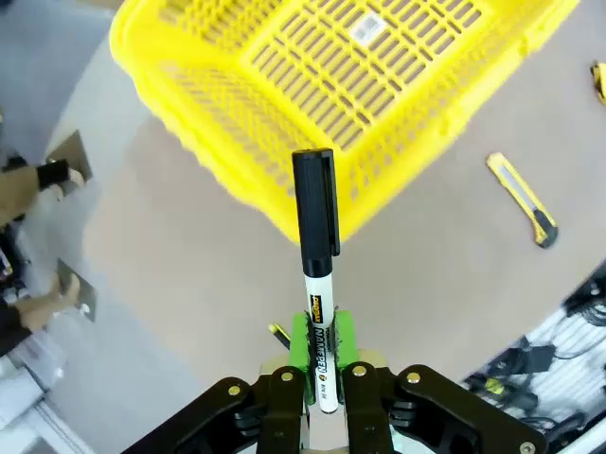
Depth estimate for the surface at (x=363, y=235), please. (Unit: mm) 420 mm.
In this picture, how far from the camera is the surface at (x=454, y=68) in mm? 280 mm.
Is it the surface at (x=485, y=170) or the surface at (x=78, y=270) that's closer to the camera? The surface at (x=485, y=170).
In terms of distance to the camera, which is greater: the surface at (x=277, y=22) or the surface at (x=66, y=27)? The surface at (x=66, y=27).
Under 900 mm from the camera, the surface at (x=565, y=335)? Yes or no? Yes.
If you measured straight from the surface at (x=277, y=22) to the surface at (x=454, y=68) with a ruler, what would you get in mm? 218 mm.
